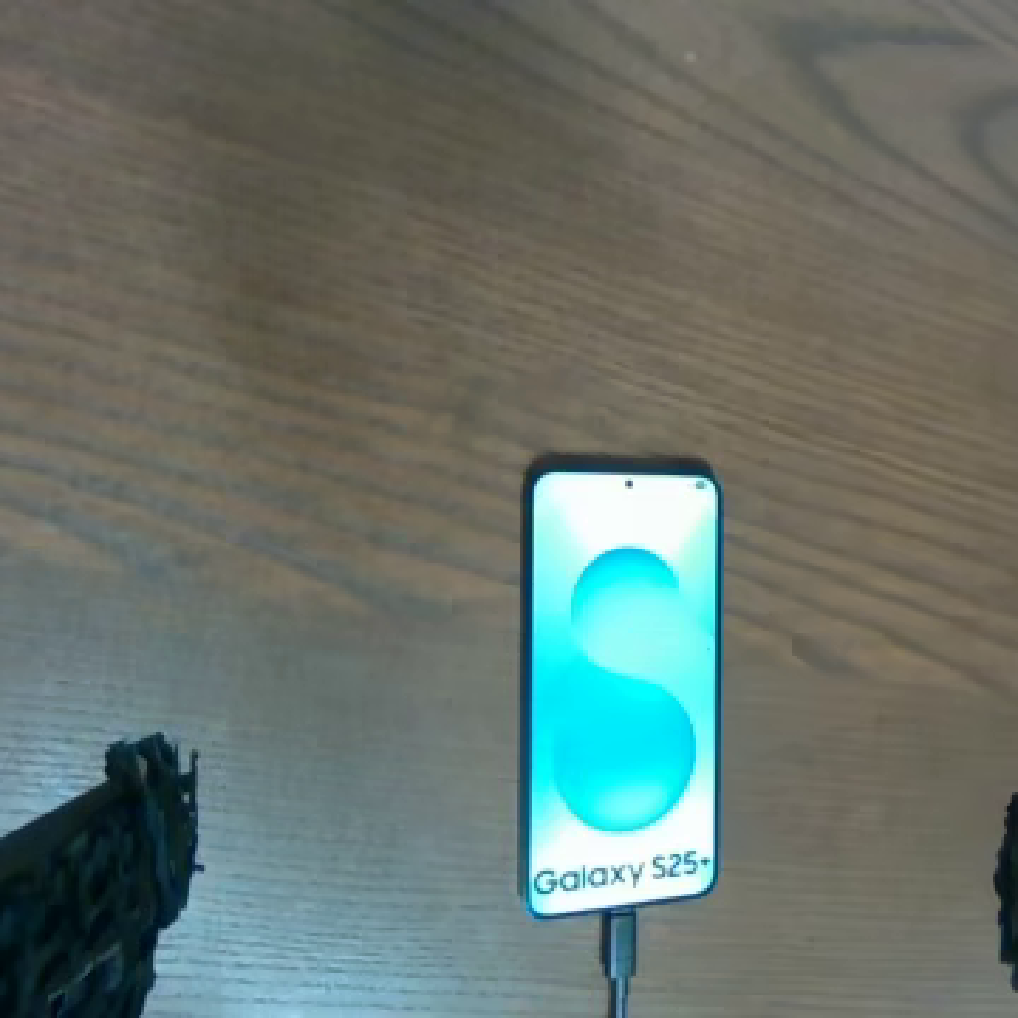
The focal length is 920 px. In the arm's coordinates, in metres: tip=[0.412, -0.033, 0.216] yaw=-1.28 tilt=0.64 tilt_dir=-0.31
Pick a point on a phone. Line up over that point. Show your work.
Phone: pixel (623, 513)
Spot straight below the gripper: (328, 648)
Gap right in the image ≈ 0.101 m
Gap up in the image ≈ 0.047 m
Image right, in the arm's axes = (cos(yaw), sin(yaw)) = (cos(-1.28), sin(-1.28)) = (0.287, -0.958)
Image up, in the arm's axes = (-sin(yaw), cos(yaw)) = (0.958, 0.287)
Move = gap right × image right + gap up × image up = 0.101 × (0.287, -0.958) + 0.047 × (0.958, 0.287) = (0.074, -0.083) m
New position = tip + move = (0.412, -0.033) + (0.074, -0.083) = (0.486, -0.116) m
Distance to move = √(0.074² + (-0.083)²) = 0.111 m
Lined up already (within 0.02 m)? 0.111 ≥ 0.02, so no
